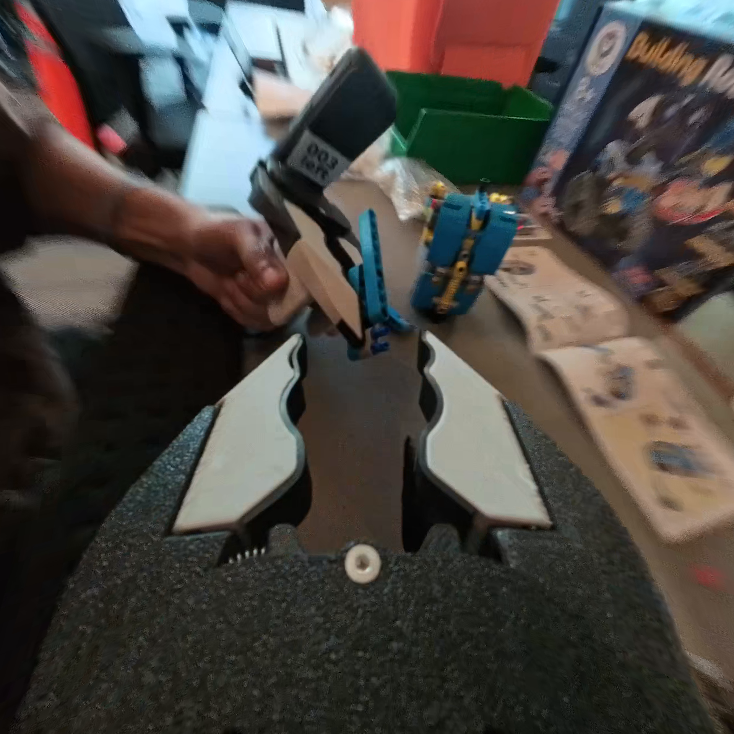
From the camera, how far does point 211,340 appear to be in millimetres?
257

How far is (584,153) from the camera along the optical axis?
432 millimetres

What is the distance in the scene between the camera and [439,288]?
0.966 feet

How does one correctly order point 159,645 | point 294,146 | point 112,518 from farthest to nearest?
point 294,146, point 112,518, point 159,645

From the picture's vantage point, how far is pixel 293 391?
98 mm

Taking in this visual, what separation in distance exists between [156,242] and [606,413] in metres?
0.429

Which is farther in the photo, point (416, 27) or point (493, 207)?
point (416, 27)

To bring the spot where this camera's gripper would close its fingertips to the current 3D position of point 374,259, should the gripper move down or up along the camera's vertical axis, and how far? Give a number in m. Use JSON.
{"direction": "up", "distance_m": 0.042}

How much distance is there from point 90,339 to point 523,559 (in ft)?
1.634

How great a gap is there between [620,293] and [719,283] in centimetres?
9.2

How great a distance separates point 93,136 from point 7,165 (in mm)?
987

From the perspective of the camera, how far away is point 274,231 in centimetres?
17.7

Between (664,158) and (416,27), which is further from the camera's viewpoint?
(416,27)

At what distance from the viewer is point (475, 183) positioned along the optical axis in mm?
559

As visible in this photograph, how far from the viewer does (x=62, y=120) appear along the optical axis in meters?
1.569

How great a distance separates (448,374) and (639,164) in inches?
18.85

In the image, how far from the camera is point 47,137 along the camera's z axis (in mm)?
266

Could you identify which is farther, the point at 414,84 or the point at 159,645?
the point at 414,84

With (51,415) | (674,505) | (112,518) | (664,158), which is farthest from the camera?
(664,158)

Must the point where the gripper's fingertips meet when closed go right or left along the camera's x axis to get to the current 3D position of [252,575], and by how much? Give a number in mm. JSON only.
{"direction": "left", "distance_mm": 18}

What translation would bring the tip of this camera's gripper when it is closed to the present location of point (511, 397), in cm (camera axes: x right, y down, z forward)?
(13.8, 4.4, 14.1)

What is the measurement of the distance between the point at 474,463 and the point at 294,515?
0.045 m

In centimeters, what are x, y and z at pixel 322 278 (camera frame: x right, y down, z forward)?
(-2.3, -4.6, 16.0)

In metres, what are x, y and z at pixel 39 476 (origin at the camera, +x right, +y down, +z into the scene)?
(-0.256, 0.086, 0.241)

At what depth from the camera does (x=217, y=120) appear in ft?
1.855

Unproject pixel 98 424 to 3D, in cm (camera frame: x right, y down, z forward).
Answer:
(-17.5, 3.7, 20.1)

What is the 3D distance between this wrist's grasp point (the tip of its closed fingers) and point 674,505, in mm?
299
